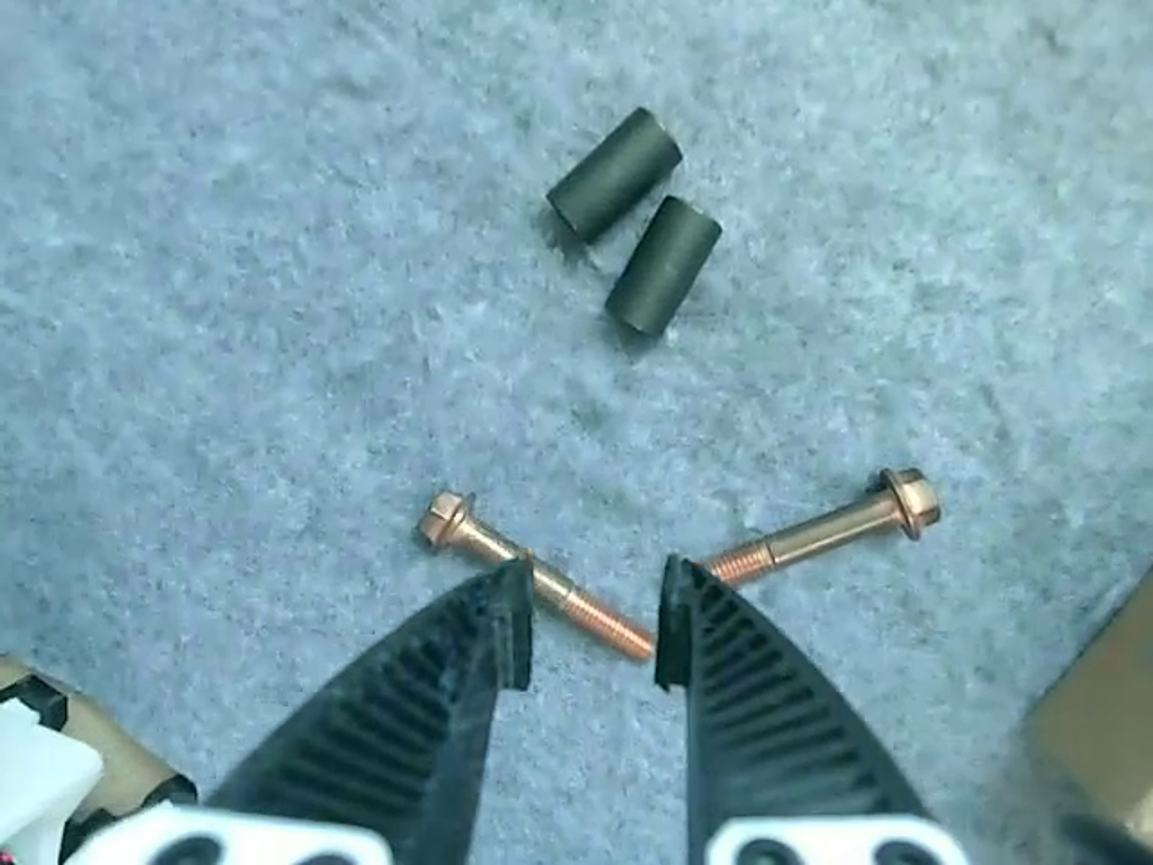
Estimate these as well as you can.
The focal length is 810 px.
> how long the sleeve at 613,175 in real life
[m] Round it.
~0.03 metres
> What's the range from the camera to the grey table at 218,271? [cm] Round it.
~23 centimetres
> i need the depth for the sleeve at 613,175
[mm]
~209 millimetres
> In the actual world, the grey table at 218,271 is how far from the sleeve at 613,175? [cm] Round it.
~12 centimetres
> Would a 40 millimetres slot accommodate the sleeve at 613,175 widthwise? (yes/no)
yes
